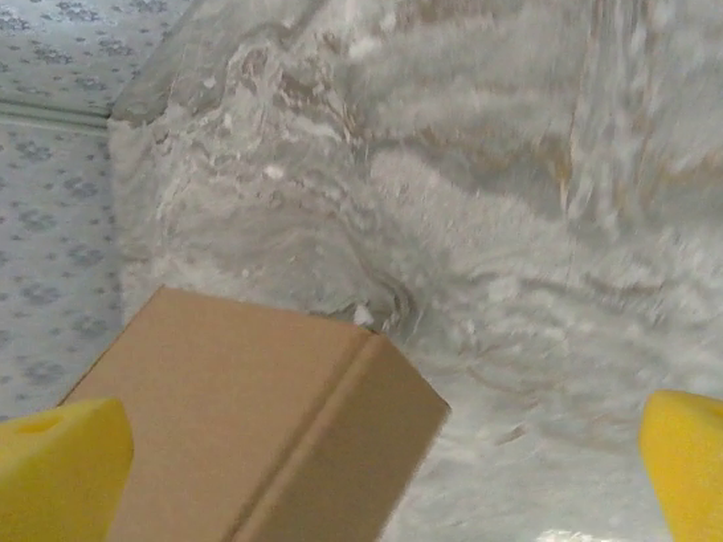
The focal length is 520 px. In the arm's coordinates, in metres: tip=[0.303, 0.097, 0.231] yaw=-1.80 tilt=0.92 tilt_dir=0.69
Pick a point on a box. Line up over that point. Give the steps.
Box: at (286, 426)
Spot straight below the gripper: (717, 312)
Offset right in the picture ≈ -0.080 m
Offset up in the picture ≈ -0.025 m
Picture right, in the arm's axes = (cos(yaw), sin(yaw)) = (cos(-1.80), sin(-1.80)) = (-0.227, -0.974)
Picture up, in the arm's axes = (-sin(yaw), cos(yaw)) = (0.974, -0.227)
Move = offset right × picture right + offset up × picture up = -0.080 × (-0.227, -0.974) + (-0.025) × (0.974, -0.227) = (-0.006, 0.084) m
Goal = tip + move = (0.303, 0.097) + (-0.006, 0.084) = (0.297, 0.181) m
Distance to move = √((-0.006)² + 0.084²) = 0.084 m
Lined up already (within 0.02 m)? 0.084 ≥ 0.02, so no
